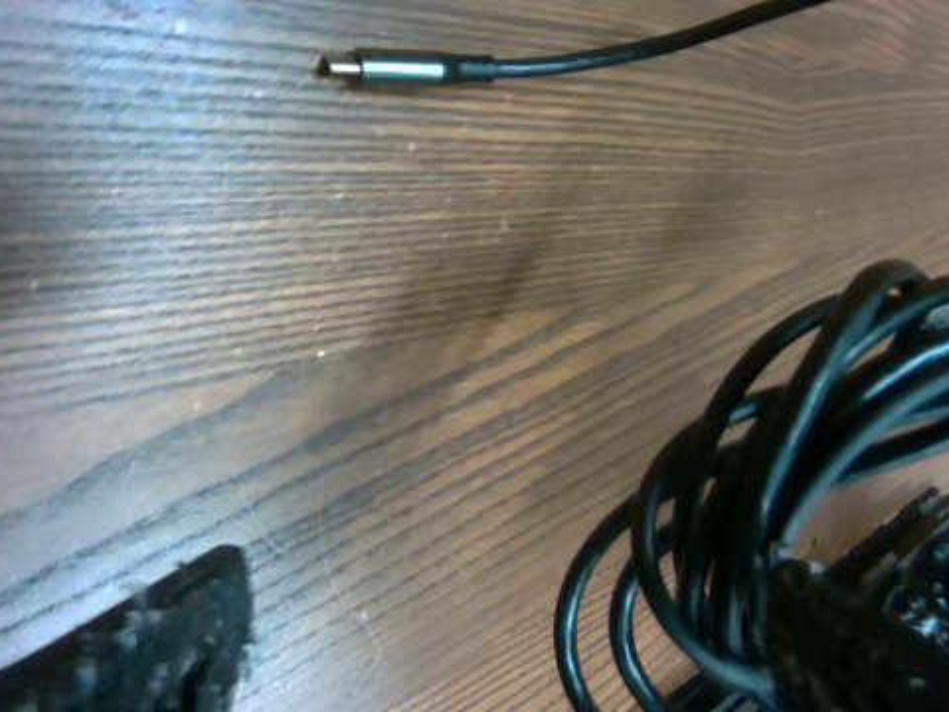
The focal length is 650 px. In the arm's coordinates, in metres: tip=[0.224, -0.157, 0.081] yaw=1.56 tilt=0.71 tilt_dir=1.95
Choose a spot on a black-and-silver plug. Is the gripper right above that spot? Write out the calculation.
Black-and-silver plug: at (370, 66)
Spot straight below the gripper: (286, 423)
Gap right in the image ≈ 0.026 m
Gap up in the image ≈ 0.090 m
Image right, in the arm's axes = (cos(yaw), sin(yaw)) = (cos(1.56), sin(1.56)) = (0.011, 1.000)
Image up, in the arm's axes = (-sin(yaw), cos(yaw)) = (-1.000, 0.011)
Move = gap right * image right + gap up * image up = 0.026 * (0.011, 1.000) + 0.090 * (-1.000, 0.011) = (-0.090, 0.027) m
Target = tip + move = (0.224, -0.157) + (-0.090, 0.027) = (0.134, -0.130) m
Length of the move = sqrt((-0.090)^2 + 0.027^2) = 0.094 m
Lined up (within 0.02 m)? 0.094 >= 0.02, so no
